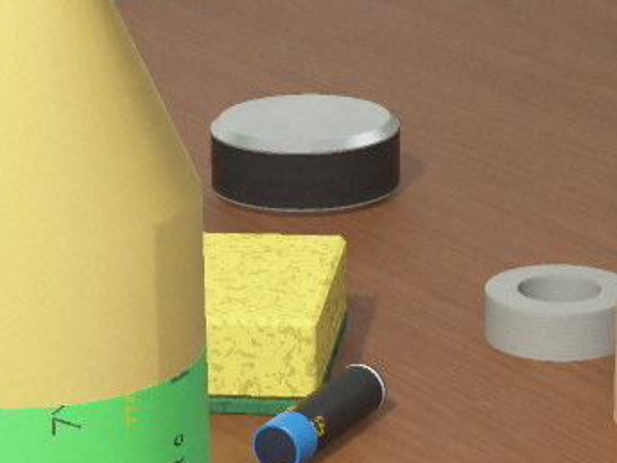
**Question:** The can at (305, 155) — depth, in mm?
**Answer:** 1162 millimeters

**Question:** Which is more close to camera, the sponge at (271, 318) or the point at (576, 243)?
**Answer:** The sponge at (271, 318)

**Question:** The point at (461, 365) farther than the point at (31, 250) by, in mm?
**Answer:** 453 millimeters

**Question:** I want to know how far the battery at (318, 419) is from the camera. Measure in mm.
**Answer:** 911 millimeters

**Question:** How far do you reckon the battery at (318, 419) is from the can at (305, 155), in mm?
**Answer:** 269 millimeters

